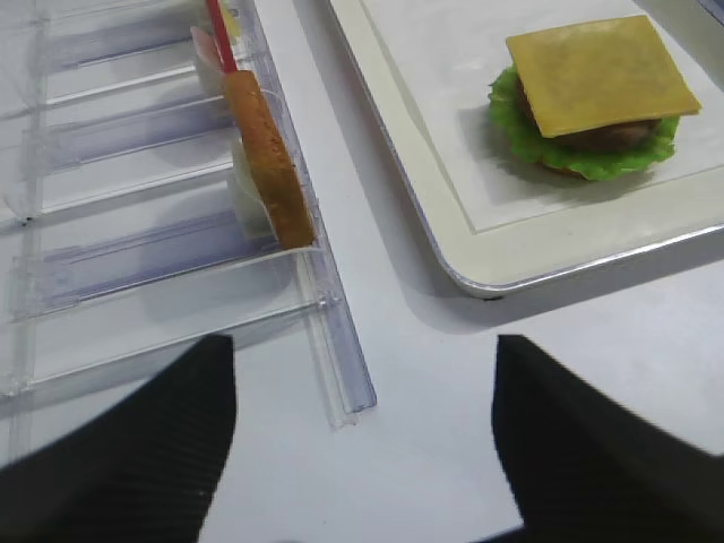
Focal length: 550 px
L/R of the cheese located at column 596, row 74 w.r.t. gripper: Right.
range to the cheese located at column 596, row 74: 13 inches.
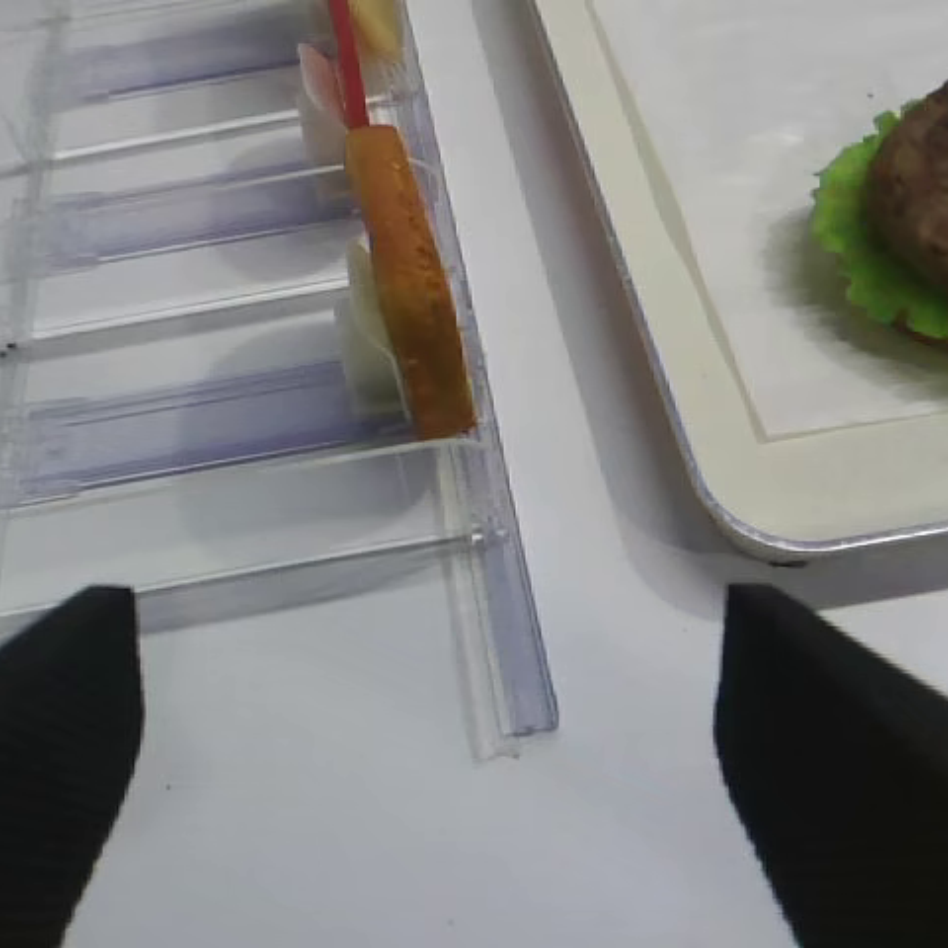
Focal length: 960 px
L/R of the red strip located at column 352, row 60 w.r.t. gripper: Left.
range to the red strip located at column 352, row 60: 14 inches.
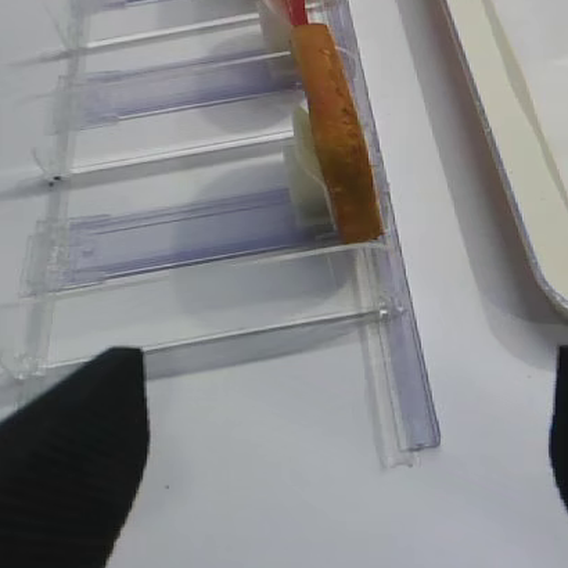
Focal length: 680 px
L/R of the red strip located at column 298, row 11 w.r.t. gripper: Left.
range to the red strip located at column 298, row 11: 14 inches.
